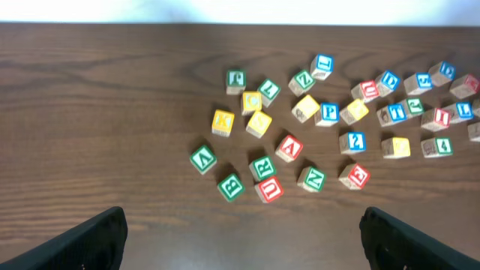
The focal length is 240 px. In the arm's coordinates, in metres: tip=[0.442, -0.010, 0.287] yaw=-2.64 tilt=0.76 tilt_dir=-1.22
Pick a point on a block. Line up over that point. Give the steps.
Block: pixel (202, 157)
Spot straight below the gripper: (213, 211)
Offset right in the image ≈ -0.020 m
Offset up in the image ≈ 0.076 m
Image right, in the arm's axes = (cos(yaw), sin(yaw)) = (cos(-2.64), sin(-2.64)) = (-0.877, -0.481)
Image up, in the arm's axes = (-sin(yaw), cos(yaw)) = (0.481, -0.877)
Move = offset right × image right + offset up × image up = -0.020 × (-0.877, -0.481) + 0.076 × (0.481, -0.877) = (0.054, -0.057) m
New position = tip + move = (0.442, -0.010) + (0.054, -0.057) = (0.496, -0.067) m
Length of the move = √(0.054² + (-0.057)²) = 0.079 m
Lined up to begin with (within 0.02 m)? 0.079 ≥ 0.02, so no
